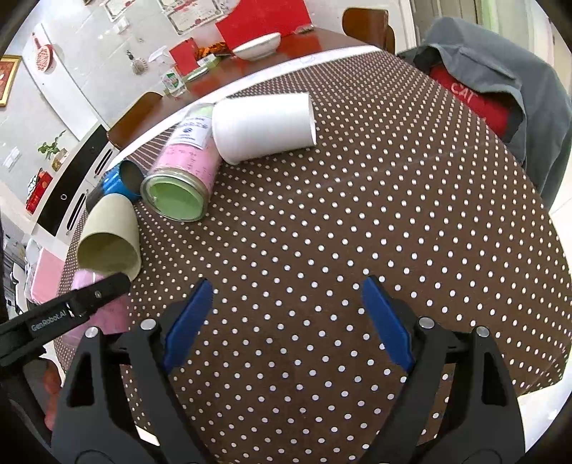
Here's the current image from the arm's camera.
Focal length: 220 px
Would the surface at (395, 252) be farther from the viewpoint than the surface at (375, 100)? (Y/N) N
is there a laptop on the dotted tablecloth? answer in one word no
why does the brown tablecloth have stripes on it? it doesn't have stripes, it's covered in small white dots.
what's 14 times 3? it's 42
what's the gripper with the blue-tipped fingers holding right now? it isn't holding anything, there's just tablecloth between its fingers.
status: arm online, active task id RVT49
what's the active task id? it's RVT49
